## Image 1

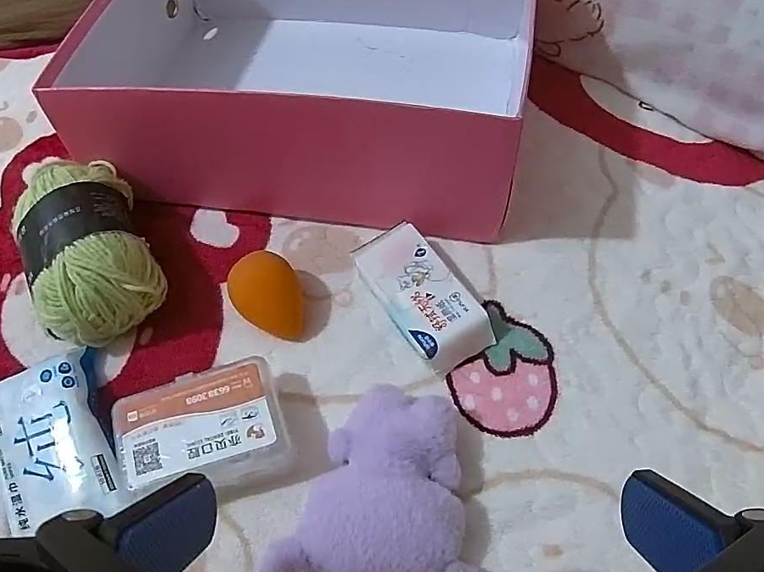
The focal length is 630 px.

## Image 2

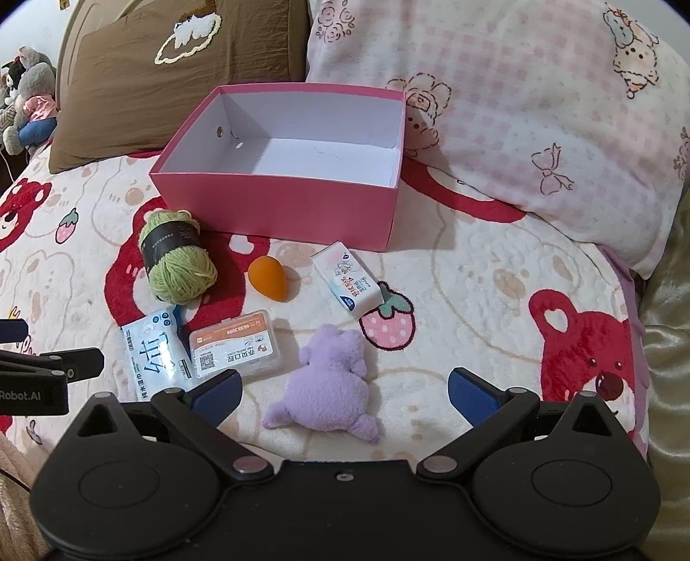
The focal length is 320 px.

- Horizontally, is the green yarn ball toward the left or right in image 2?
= left
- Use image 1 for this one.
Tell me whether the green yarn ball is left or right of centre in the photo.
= left
